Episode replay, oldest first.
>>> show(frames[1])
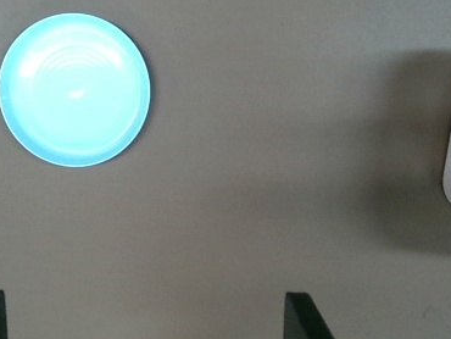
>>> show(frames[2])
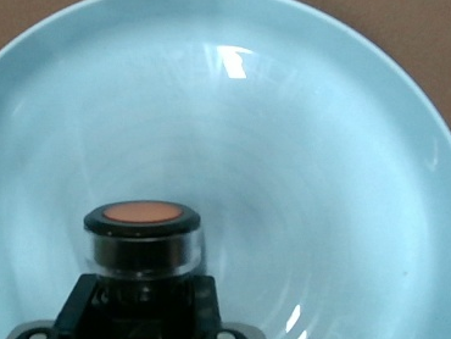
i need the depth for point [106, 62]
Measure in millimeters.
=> ~158 millimeters.
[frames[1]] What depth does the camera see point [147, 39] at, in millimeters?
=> ~567 millimeters.
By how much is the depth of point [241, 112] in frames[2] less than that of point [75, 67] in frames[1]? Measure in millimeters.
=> 397 millimeters.
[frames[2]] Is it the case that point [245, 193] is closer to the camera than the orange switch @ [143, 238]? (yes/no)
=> No.
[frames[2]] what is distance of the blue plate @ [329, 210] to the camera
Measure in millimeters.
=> ~169 millimeters.
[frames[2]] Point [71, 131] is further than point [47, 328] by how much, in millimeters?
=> ~41 millimeters.
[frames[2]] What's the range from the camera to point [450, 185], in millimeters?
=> ~157 millimeters.
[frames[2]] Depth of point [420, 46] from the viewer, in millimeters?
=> ~165 millimeters.
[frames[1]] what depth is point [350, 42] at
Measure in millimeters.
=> ~590 millimeters.
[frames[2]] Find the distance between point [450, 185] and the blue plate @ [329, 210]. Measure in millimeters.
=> ~38 millimeters.
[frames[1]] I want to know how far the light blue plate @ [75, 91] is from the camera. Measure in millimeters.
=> ~566 millimeters.
